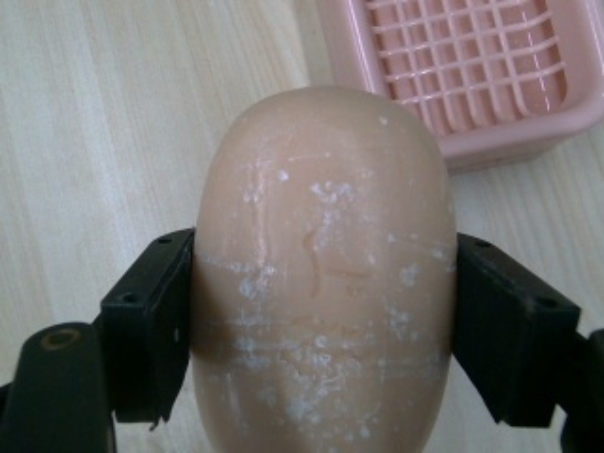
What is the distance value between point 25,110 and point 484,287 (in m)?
0.18

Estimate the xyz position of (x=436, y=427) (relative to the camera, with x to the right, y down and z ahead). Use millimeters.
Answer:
(51, 76, 158)

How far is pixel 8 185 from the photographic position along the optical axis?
16.1 centimetres

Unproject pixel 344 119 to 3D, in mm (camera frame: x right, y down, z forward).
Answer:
(8, -19, 75)

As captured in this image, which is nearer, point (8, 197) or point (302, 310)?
point (302, 310)

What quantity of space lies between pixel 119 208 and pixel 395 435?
0.13 m

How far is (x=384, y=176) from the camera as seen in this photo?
0.241 ft

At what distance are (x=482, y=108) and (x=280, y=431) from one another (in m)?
0.13

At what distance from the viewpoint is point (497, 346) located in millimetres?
74

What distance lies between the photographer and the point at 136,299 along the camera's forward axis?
0.214 ft

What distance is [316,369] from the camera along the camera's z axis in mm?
70

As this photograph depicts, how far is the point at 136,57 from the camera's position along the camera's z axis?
0.17 m

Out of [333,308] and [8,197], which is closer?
[333,308]

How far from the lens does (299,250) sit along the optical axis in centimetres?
7.1

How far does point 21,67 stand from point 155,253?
144mm

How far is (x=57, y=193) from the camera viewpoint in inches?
6.36

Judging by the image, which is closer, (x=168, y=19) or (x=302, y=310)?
(x=302, y=310)
